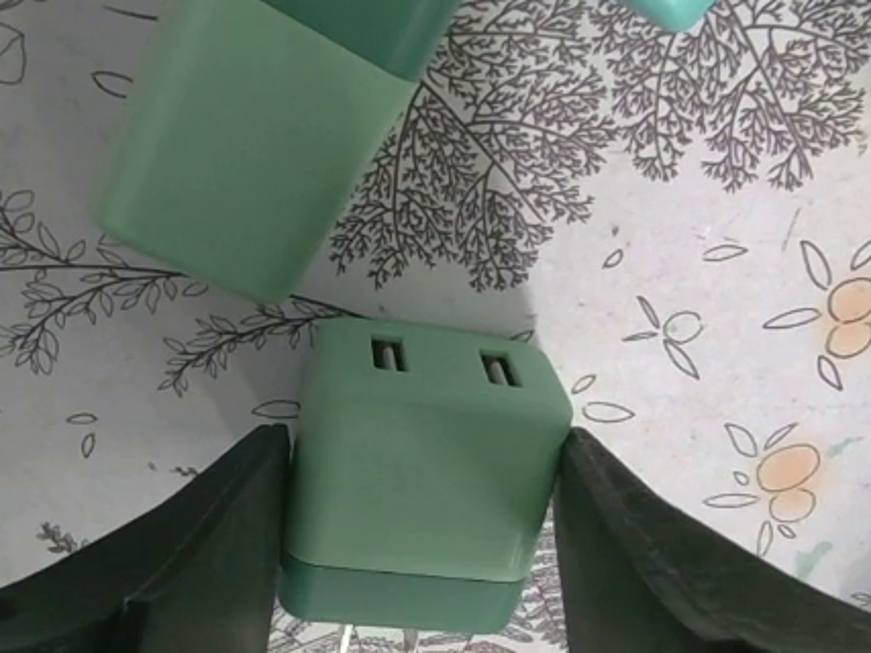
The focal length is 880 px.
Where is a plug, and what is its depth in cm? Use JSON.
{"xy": [435, 405], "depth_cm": 12.8}
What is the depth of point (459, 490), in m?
0.132
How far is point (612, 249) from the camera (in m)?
0.147
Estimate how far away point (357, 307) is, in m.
0.147
